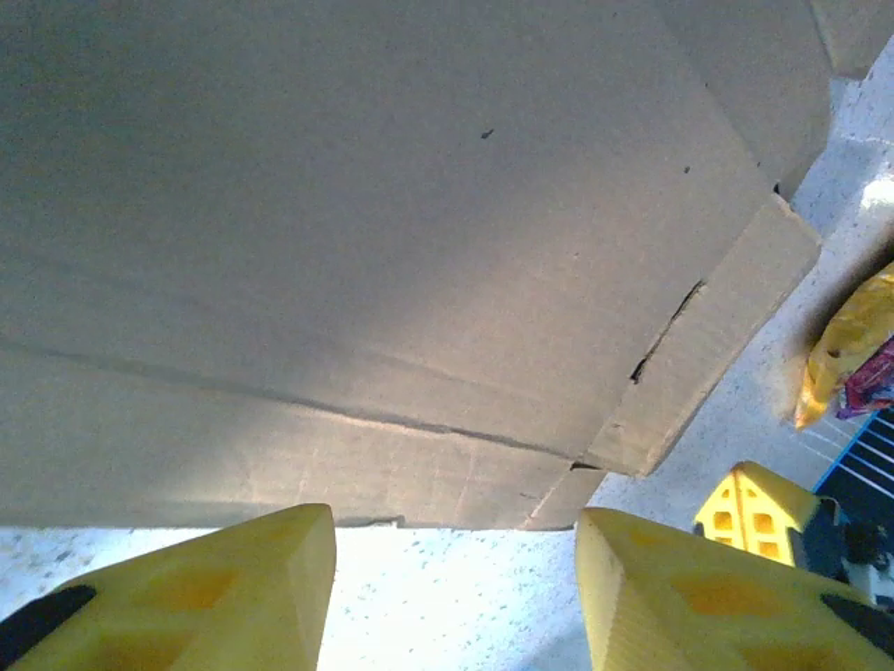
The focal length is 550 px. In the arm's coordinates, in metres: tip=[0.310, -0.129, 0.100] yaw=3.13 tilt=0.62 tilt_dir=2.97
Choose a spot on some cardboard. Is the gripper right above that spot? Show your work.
Cardboard: pixel (361, 259)
Going straight down, the gripper lands at: (278, 319)
Gap right in the picture: about 0.027 m
Gap up in the picture: about 0.011 m
Picture right, in the arm's axes = (cos(yaw), sin(yaw)) = (cos(3.13), sin(3.13)) = (-1.000, 0.012)
Picture up, in the arm's axes = (-sin(yaw), cos(yaw)) = (-0.012, -1.000)
Move = gap right * picture right + gap up * picture up = 0.027 * (-1.000, 0.012) + 0.011 * (-0.012, -1.000) = (-0.027, -0.011) m
Target = tip + move = (0.310, -0.129) + (-0.027, -0.011) = (0.283, -0.140) m
Distance to move = sqrt((-0.027)^2 + (-0.011)^2) = 0.029 m
Lined up (within 0.02 m)? 0.029 >= 0.02, so no
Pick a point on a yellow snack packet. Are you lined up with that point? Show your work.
Yellow snack packet: pixel (861, 327)
Going straight down, the gripper lands at: (278, 319)
Gap right in the picture: about 0.369 m
Gap up in the picture: about -0.113 m
Picture right, in the arm's axes = (cos(yaw), sin(yaw)) = (cos(3.13), sin(3.13)) = (-1.000, 0.012)
Picture up, in the arm's axes = (-sin(yaw), cos(yaw)) = (-0.012, -1.000)
Move = gap right * picture right + gap up * picture up = 0.369 * (-1.000, 0.012) + (-0.113) * (-0.012, -1.000) = (-0.368, 0.117) m
Target = tip + move = (0.310, -0.129) + (-0.368, 0.117) = (-0.058, -0.012) m
Distance to move = sqrt((-0.368)^2 + 0.117^2) = 0.386 m
Lined up (within 0.02 m)? 0.386 >= 0.02, so no
